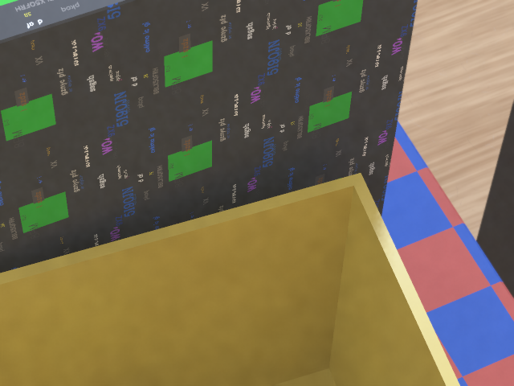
<question>please estimate depth for the surface at (361, 280)
Give it in centimetres.</question>
<answer>69 cm from the camera.</answer>
<question>I need to know which is nearer the camera, the surface at (185, 374) or the surface at (28, 297).</question>
<answer>The surface at (28, 297) is in front.</answer>
<question>Does the surface at (259, 8) fall at a range of less than 30 cm from the camera? Yes or no?</question>
<answer>No.</answer>
<question>what is distance of the surface at (63, 302) to the camera
Give it in centimetres.</question>
<answer>The depth is 66 cm.</answer>
<question>For this image, determine the depth of the surface at (218, 77). Give it in centimetres.</question>
<answer>About 61 cm.</answer>
<question>Estimate the distance from the camera to the surface at (16, 335). Give it in centimetres.</question>
<answer>Estimated at 67 cm.</answer>
